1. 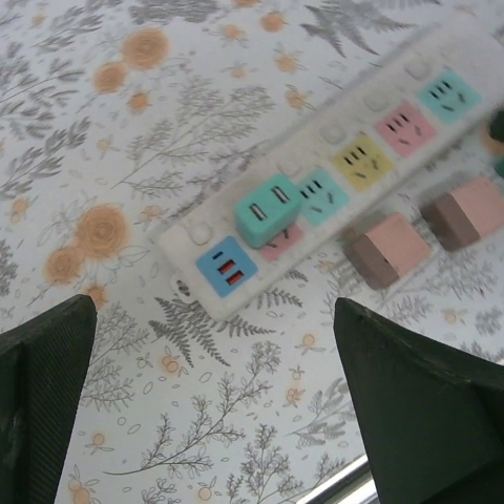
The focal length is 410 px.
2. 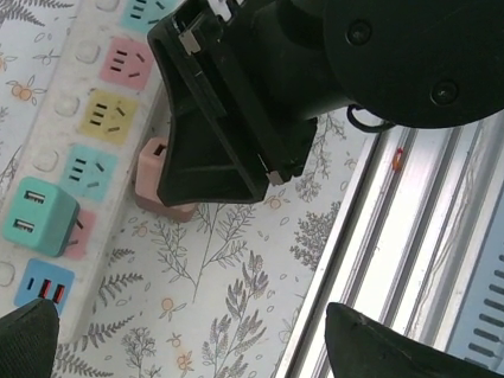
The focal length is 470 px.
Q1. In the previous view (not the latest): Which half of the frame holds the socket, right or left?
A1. Right

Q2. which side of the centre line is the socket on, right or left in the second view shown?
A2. Left

